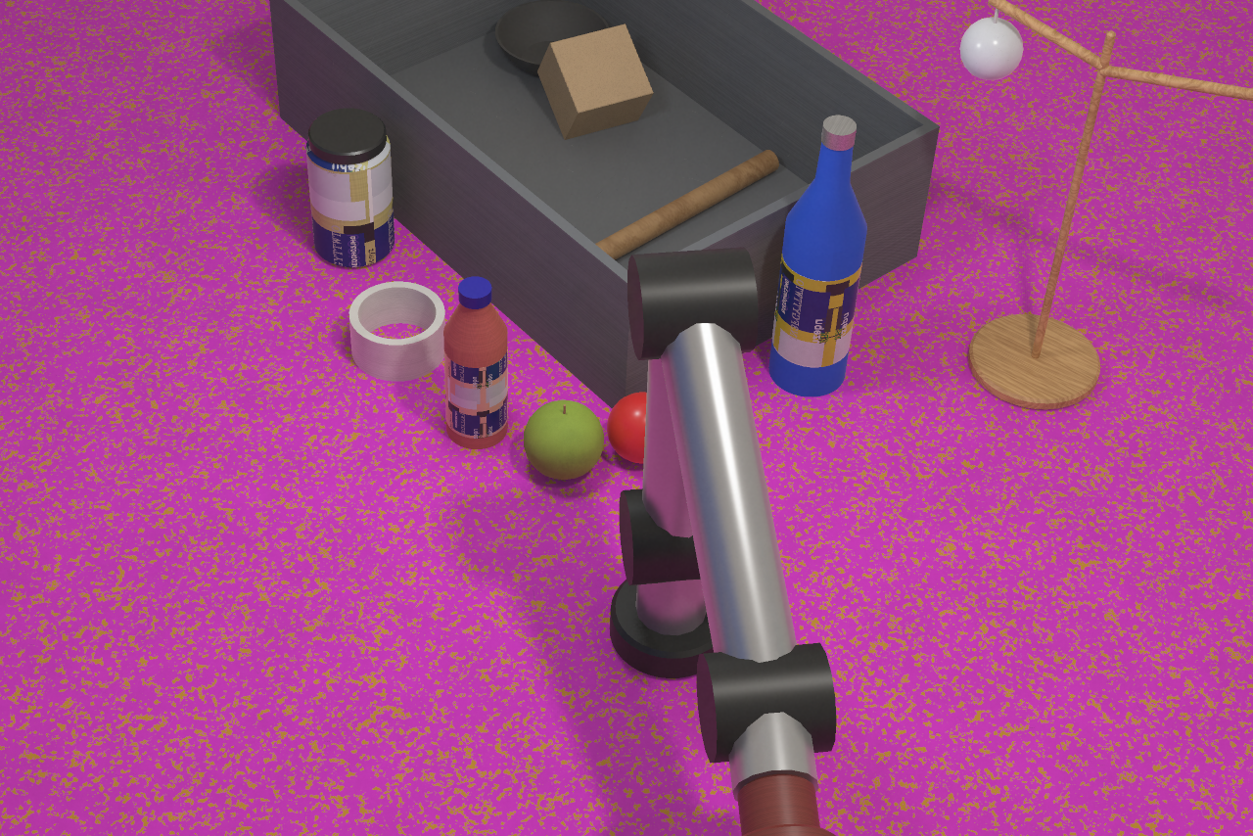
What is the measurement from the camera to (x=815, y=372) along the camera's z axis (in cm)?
206.7

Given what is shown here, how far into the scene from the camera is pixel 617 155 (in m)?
2.347

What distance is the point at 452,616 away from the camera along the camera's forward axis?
187.6 cm

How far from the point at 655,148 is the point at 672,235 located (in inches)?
5.90

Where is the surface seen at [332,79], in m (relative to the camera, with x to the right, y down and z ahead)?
(-0.307, -0.353, 2.233)

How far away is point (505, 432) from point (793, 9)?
800mm

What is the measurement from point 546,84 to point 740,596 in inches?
38.48

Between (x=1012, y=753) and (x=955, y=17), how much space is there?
1.091 metres

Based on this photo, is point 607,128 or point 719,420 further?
point 607,128

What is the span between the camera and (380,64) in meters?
2.414

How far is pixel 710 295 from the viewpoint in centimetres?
158.3

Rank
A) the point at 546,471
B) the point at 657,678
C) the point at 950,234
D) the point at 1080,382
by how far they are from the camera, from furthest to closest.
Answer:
1. the point at 950,234
2. the point at 1080,382
3. the point at 546,471
4. the point at 657,678

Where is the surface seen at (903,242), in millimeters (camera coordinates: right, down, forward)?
(286, -182, 2212)

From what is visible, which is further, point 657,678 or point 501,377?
point 501,377

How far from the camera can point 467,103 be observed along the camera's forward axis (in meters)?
2.404

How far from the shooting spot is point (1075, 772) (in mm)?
1781

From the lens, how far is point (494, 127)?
2374mm
